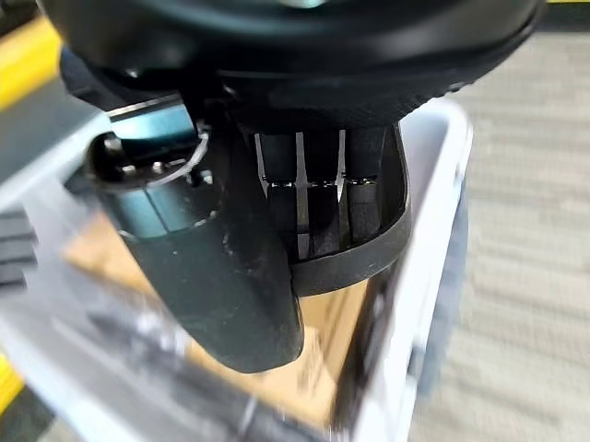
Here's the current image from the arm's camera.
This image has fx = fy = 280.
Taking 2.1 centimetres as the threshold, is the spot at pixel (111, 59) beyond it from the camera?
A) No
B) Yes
B) Yes
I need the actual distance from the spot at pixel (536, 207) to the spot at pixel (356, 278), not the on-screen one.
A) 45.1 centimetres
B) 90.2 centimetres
B) 90.2 centimetres
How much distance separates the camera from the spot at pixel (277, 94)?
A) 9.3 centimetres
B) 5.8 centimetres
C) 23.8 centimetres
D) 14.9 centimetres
B) 5.8 centimetres
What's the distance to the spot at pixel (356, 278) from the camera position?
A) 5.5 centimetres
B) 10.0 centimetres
B) 10.0 centimetres
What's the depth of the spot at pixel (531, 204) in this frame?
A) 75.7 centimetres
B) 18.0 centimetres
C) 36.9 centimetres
A) 75.7 centimetres
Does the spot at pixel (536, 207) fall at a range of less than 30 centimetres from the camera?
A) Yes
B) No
B) No
